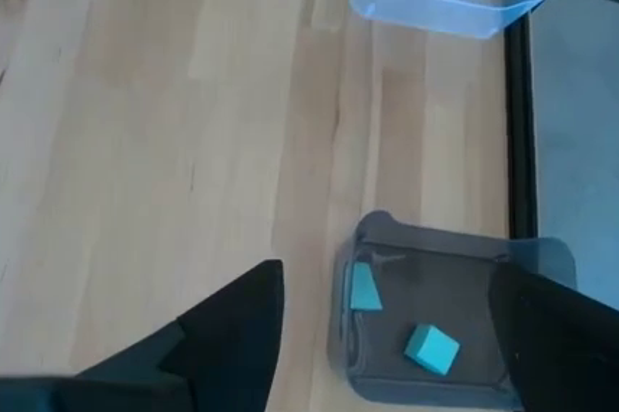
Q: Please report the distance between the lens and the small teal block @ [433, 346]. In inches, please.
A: 15.6
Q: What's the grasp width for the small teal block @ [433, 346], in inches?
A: 1.6
